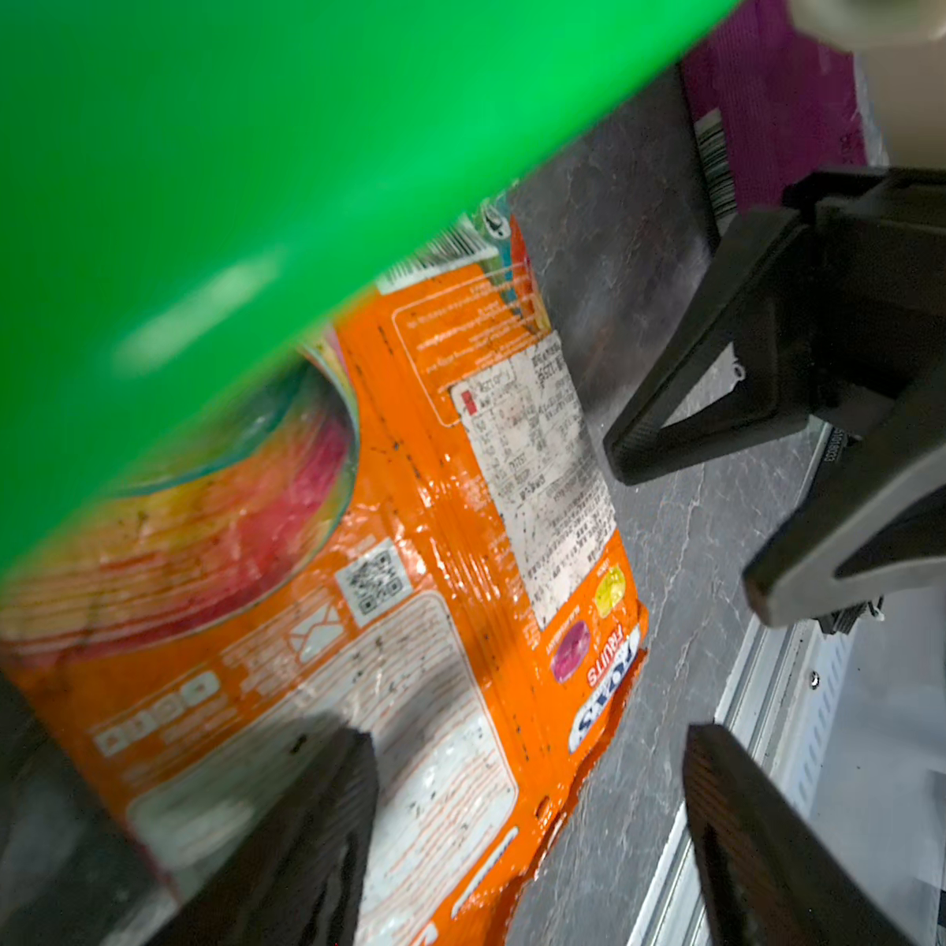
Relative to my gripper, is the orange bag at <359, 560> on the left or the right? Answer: Left!
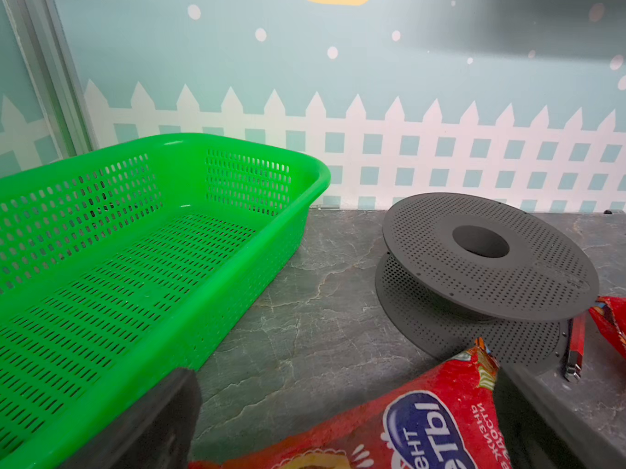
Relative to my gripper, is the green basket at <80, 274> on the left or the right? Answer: Left!
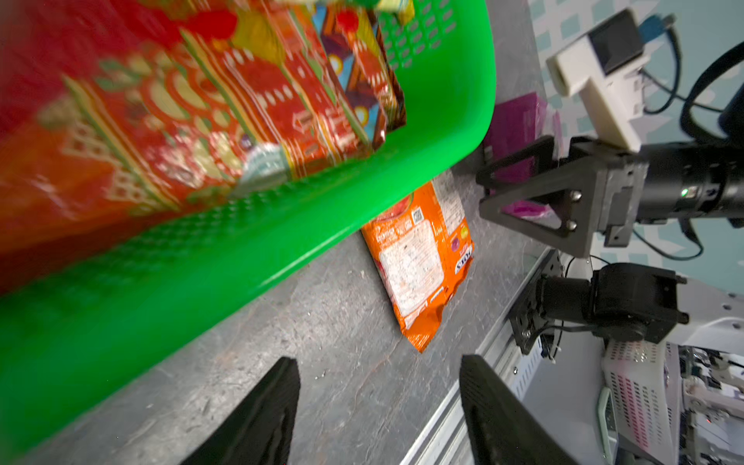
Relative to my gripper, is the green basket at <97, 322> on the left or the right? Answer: Left!
